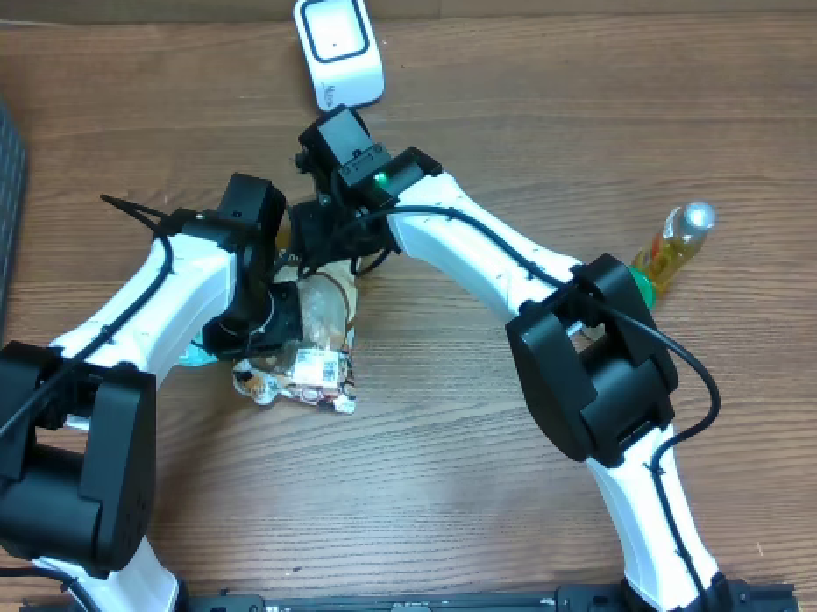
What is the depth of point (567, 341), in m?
0.528
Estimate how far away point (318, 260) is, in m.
0.838
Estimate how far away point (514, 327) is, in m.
0.529
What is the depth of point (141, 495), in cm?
48.8
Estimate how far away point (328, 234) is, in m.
0.830
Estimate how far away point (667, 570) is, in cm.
64.1
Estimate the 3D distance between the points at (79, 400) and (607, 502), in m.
0.410
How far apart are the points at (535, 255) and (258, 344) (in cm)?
33.4
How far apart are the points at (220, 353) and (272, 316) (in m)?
0.066
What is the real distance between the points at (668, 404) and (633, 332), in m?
0.067
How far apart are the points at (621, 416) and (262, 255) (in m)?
0.316
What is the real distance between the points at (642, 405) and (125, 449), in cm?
34.5
